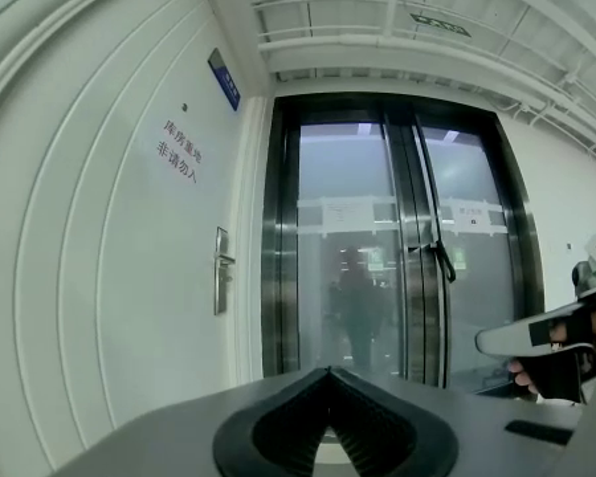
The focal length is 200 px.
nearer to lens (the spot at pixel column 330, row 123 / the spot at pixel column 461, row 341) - The spot at pixel column 461, row 341
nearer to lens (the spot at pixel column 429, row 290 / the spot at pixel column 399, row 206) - The spot at pixel column 429, row 290
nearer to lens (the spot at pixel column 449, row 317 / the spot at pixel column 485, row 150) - The spot at pixel column 449, row 317
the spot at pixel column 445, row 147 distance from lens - 1253 millimetres
